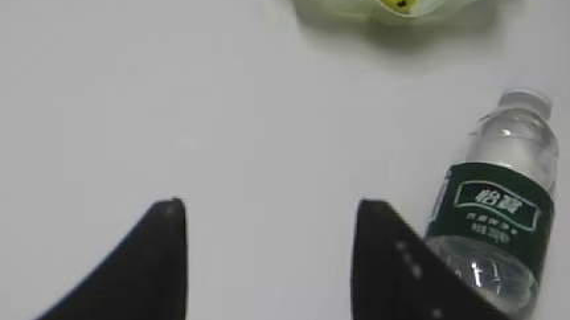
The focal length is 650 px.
Query: Which way — right or left — should the gripper move to line up with the white cap at column 516, row 97?
Result: right
Query: In this photo, which way must the white cap at column 516, row 97 travel vertically to reach the bottle: up or down?
Result: down
Query: Right or left? Which way must the bottle be moved for it to appear horizontally centred in the photo?
Result: left
